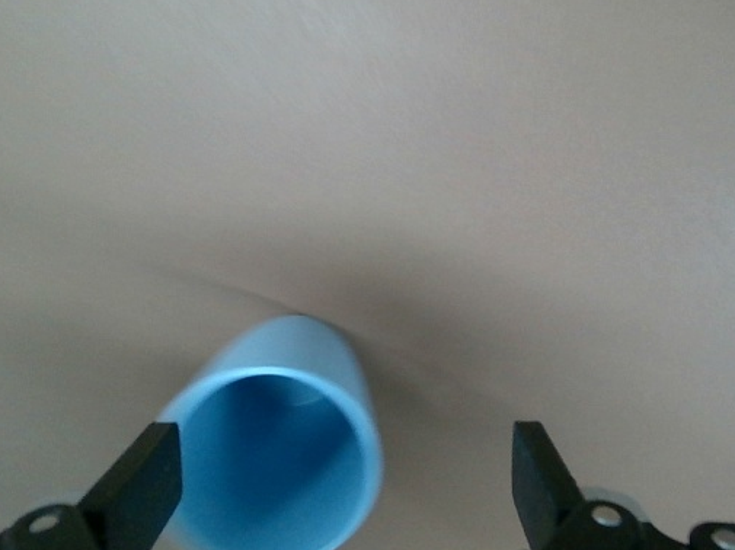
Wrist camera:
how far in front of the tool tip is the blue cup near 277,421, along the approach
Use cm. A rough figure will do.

Looks like 12 cm.

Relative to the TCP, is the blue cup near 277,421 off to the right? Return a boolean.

false

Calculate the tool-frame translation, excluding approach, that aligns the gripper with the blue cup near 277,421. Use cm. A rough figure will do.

It's 4 cm to the left and 5 cm down.

